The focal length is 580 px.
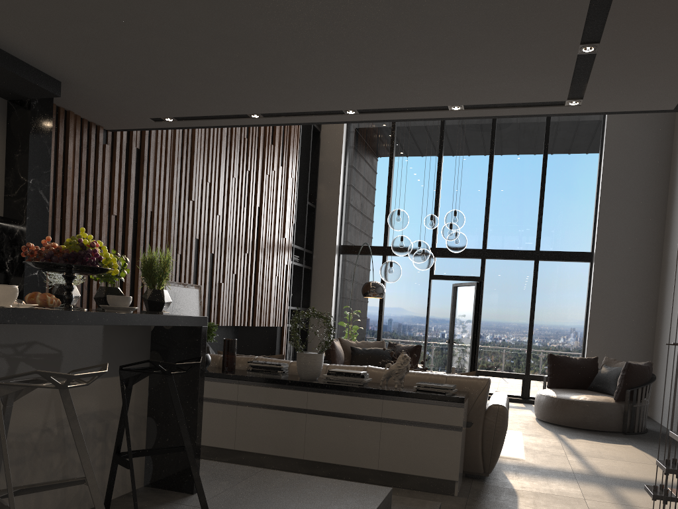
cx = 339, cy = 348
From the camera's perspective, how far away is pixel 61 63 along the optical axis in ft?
11.8

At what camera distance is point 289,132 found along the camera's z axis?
8.61 meters

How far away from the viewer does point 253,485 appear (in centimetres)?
319

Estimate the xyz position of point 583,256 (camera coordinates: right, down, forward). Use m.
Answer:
(3.94, -1.48, 9.34)

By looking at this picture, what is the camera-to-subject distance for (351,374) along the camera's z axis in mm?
4335

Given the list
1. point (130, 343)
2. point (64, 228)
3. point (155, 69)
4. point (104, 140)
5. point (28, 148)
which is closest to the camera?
point (130, 343)

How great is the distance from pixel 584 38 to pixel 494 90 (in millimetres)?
731

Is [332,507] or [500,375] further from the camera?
[500,375]

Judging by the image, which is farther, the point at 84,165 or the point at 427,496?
the point at 84,165

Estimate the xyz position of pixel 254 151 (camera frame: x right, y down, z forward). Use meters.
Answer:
(-1.10, -2.57, 7.55)

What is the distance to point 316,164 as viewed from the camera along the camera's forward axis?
1038 centimetres

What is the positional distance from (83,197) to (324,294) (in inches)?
238

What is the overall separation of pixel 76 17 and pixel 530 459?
4.80 meters

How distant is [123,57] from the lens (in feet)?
11.3

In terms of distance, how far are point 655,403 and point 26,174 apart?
8.46m

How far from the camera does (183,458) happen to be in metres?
2.97

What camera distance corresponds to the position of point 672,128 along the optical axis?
879 centimetres

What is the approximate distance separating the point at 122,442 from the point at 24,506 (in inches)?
23.9

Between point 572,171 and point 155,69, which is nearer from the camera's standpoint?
point 155,69

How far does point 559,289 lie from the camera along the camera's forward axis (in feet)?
31.4

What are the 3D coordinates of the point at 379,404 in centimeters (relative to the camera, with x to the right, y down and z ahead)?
(29, 40, 418)

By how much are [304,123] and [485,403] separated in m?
2.53

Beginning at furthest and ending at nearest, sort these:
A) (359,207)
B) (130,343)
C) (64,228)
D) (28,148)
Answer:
1. (359,207)
2. (64,228)
3. (28,148)
4. (130,343)
